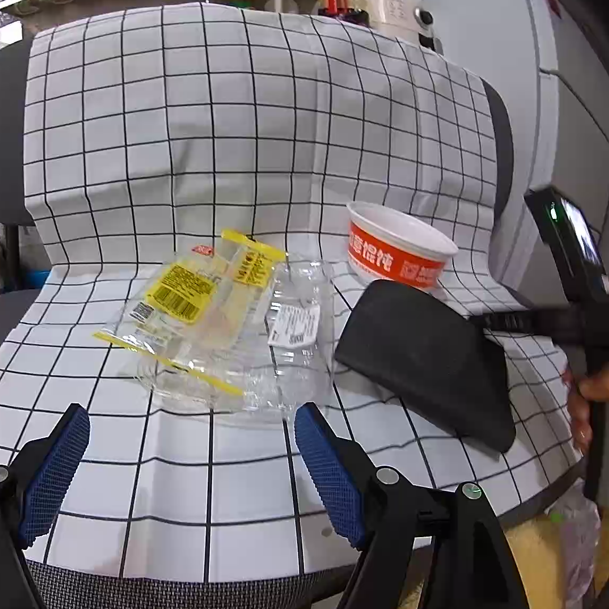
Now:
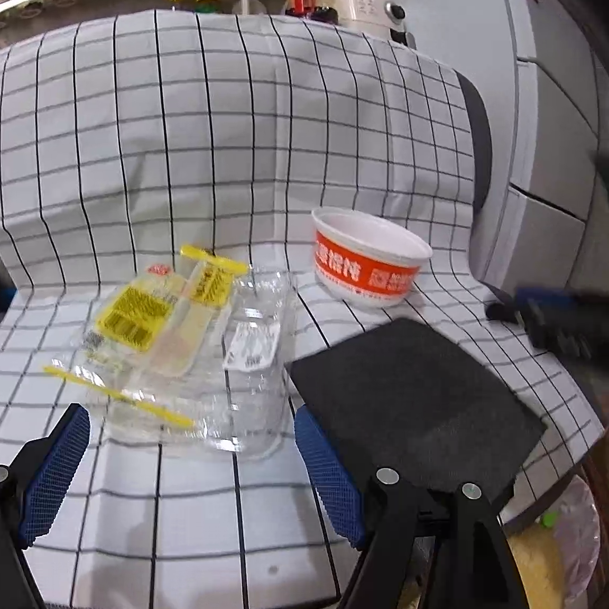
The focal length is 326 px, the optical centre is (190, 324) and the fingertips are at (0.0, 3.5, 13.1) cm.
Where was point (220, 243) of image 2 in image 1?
[258, 230]
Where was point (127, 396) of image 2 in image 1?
[179, 365]
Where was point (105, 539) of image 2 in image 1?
[159, 506]
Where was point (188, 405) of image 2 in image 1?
[237, 377]
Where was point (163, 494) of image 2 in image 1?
[216, 461]
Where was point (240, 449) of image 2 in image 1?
[290, 418]
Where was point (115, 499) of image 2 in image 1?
[168, 466]
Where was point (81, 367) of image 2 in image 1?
[132, 336]
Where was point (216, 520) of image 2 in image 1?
[270, 486]
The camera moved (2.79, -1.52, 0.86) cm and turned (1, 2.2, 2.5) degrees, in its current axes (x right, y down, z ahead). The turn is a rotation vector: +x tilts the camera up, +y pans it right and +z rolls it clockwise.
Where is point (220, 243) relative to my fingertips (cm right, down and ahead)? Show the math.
In image 1: (258, 230)
Lens distortion: too large to triangulate
Estimated depth ≈ 36.5 cm
Right of the camera = (x - centre x) * depth / focal length = (220 - 190) * 36.5 / 326 = 3.4 cm
Down from the camera = (y - centre y) * depth / focal length = (243 - 324) * 36.5 / 326 = -9.1 cm
From the fingertips = (right, down, depth) - fingertips = (3.4, -9.1, 36.5) - (0.0, 3.5, 13.1) = (3.4, -12.6, 23.4) cm
Between the fingers? no
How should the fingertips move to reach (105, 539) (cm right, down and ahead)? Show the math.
In image 1: (159, 506)
Lens distortion: too large to triangulate
Estimated depth ≈ 14.6 cm
Right of the camera ≈ -4.6 cm
Down from the camera ≈ 11.8 cm
From the fingertips = (right, down, depth) - fingertips = (-4.6, 11.8, 14.6) - (0.0, 3.5, 13.1) = (-4.6, 8.3, 1.5) cm
Between the fingers? no
